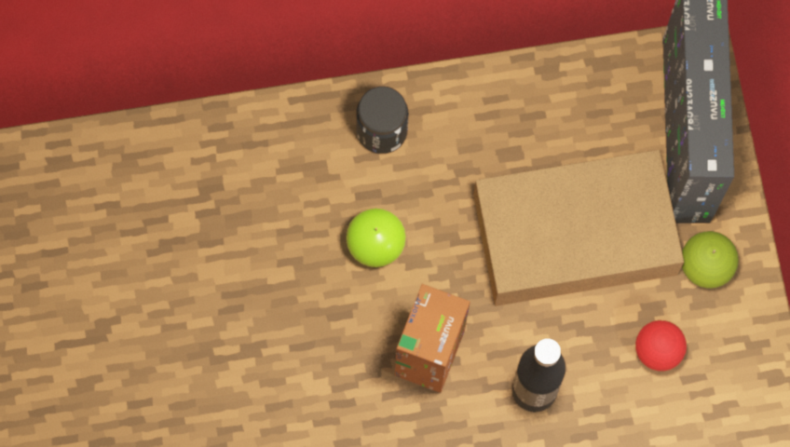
The ball at (660, 345) is at a depth of 311 centimetres.
The jar at (382, 120) is at a depth of 316 centimetres.
The depth of the box at (698, 109) is 304 centimetres.
From the box at (698, 109) to the jar at (382, 120) it is 41 centimetres.
Looking through the camera, point (732, 216) is about 323 centimetres away.
